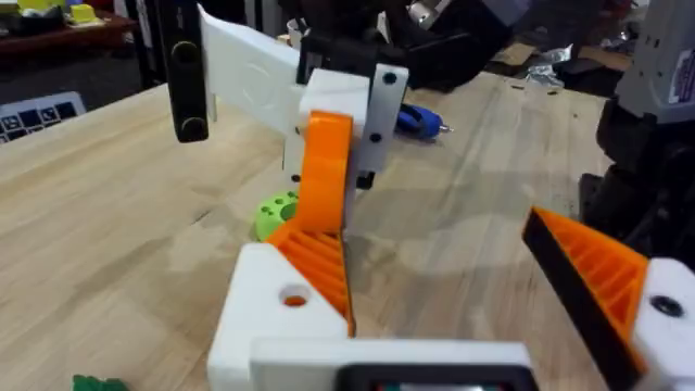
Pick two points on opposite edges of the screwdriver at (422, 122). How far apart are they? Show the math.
True size ≈ 4.6 cm
Edges: (417, 138), (427, 108)
Size in the image = √((427 − 417)² + (138 − 108)²) = 32 px
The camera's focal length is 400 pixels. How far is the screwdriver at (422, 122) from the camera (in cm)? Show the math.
Depth = focal length × true size / size in the image = 400 × 4.6 / 32 = 57.5 cm
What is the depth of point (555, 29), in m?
1.513
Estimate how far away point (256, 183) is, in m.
0.490
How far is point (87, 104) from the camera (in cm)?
258.2
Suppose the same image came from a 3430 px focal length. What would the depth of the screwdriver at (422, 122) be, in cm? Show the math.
Depth = focal length × true size / size in the image = 3430 × 4.6 / 32 = 493.1 cm
